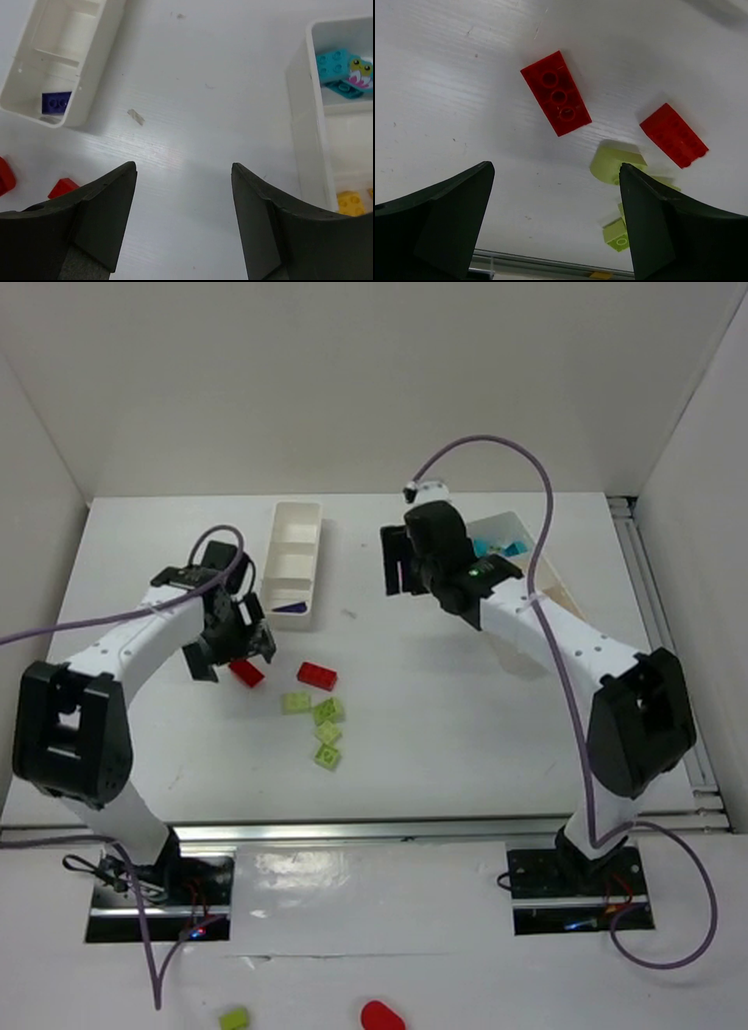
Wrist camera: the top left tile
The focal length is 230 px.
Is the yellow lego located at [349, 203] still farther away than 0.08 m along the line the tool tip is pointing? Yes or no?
no
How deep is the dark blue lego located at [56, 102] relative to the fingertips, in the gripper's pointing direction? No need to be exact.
0.17 m
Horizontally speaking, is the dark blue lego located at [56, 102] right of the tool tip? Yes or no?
no
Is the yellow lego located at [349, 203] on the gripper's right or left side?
right
